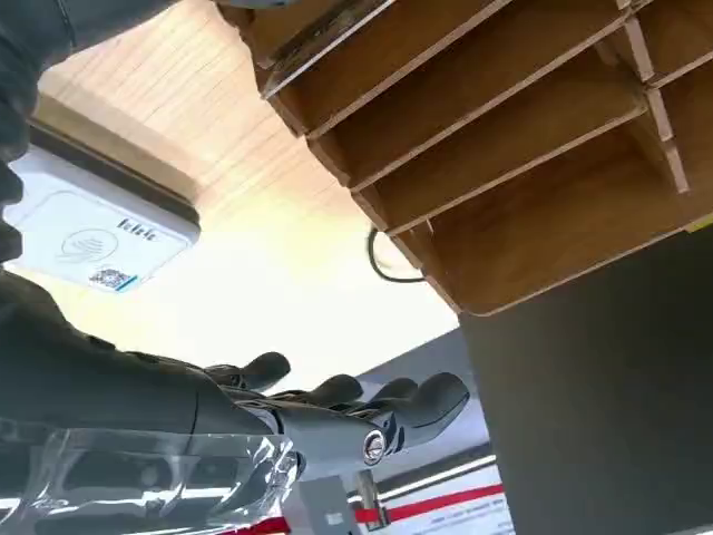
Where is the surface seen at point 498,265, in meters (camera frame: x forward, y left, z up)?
(0.219, -0.064, 0.001)

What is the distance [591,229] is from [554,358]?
84 millimetres

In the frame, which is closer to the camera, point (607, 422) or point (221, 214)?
point (607, 422)

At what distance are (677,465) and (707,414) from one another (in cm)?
2.6

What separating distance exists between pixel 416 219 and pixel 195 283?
26.0 cm

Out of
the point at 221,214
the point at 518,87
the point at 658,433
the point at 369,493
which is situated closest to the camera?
the point at 518,87

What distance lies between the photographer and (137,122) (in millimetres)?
252

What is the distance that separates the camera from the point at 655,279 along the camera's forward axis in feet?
0.795

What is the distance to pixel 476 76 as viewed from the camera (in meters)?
0.167

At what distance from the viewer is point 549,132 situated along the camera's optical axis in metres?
0.173

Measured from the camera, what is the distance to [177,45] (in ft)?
0.734

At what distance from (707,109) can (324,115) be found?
0.512ft

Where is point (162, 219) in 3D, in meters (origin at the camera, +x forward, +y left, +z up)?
(0.280, 0.114, 0.029)

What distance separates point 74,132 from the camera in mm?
247

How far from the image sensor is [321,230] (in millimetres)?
380

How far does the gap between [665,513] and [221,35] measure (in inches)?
11.39

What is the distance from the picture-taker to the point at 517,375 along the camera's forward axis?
0.879 ft

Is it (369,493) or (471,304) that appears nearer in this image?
(471,304)

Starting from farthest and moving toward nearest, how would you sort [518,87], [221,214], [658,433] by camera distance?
[221,214] → [658,433] → [518,87]

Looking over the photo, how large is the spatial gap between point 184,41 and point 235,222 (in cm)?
14.0

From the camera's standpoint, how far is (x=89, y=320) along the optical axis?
1.309 feet

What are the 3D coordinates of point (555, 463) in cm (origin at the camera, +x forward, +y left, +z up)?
(23.8, -9.8, -9.7)
